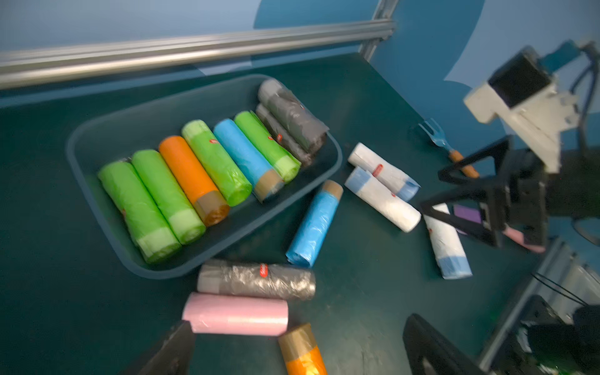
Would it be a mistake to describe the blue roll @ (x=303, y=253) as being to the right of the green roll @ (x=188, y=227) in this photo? no
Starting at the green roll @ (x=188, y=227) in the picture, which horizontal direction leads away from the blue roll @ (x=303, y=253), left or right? left
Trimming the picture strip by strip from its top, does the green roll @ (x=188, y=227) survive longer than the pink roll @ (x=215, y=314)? no
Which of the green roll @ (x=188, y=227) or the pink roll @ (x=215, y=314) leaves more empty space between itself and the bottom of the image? the green roll
